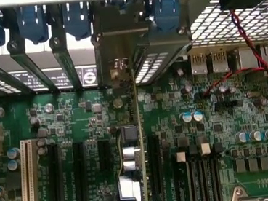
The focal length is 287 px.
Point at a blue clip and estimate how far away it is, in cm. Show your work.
Pixel: (34, 22)
Opposite edges: (19, 27), (45, 21)
Size in pixels = √((45 − 19)² + (27 − 21)²) = 27 px
Actual size ≈ 1.2 cm
Distance = focal length × actual size / size in pixels = 287 × 1.2 / 27 = 12.8 cm
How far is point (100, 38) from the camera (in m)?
0.137
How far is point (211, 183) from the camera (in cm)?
23.3
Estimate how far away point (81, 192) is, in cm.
23.2
